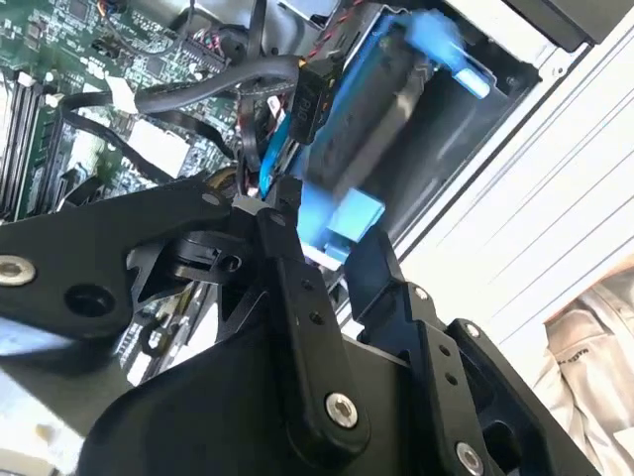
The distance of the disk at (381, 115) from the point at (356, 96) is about 0.015 m.
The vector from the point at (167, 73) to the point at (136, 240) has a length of 0.258 m.
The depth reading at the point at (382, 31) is 0.159 m.
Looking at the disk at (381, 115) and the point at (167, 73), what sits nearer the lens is the disk at (381, 115).
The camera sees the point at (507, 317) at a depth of 0.448 m.
